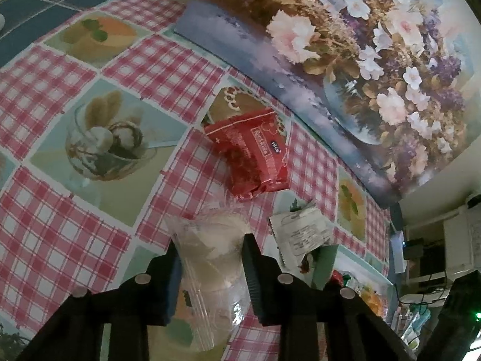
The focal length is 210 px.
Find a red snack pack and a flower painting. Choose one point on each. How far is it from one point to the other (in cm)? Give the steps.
Red snack pack: at (253, 146), depth ~ 18.2 cm
Flower painting: at (359, 40), depth ~ 18.9 cm
Gap across the image ~ 24.6 cm
Depth gap = 18.9 - 18.2 = 0.7 cm
Total distance = sqrt(gap across the image**2 + depth gap**2) = sqrt(24.6**2 + 0.7**2) = 24.6 cm
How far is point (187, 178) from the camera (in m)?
0.195
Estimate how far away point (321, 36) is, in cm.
20.9
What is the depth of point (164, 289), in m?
0.072
